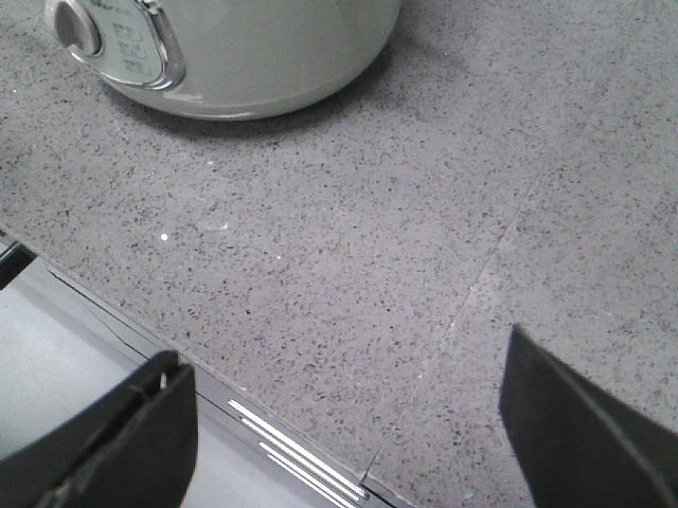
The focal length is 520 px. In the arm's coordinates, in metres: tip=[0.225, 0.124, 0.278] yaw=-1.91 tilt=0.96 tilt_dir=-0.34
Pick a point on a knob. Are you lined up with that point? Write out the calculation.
Knob: pixel (67, 16)
Going straight down, the gripper lands at: (350, 501)
Offset right in the picture ~ -0.153 m
Offset up in the picture ~ 0.233 m
Picture right, in the arm's axes = (cos(yaw), sin(yaw)) = (cos(-1.91), sin(-1.91)) = (-0.333, -0.943)
Picture up, in the arm's axes = (-sin(yaw), cos(yaw)) = (0.943, -0.333)
Move = offset right * picture right + offset up * picture up = -0.153 * (-0.333, -0.943) + 0.233 * (0.943, -0.333) = (0.271, 0.067) m
Goal = tip + move = (0.225, 0.124) + (0.271, 0.067) = (0.496, 0.191) m
Length of the move = sqrt(0.271**2 + 0.067**2) = 0.279 m
Lined up (within 0.02 m)? 0.279 >= 0.02, so no
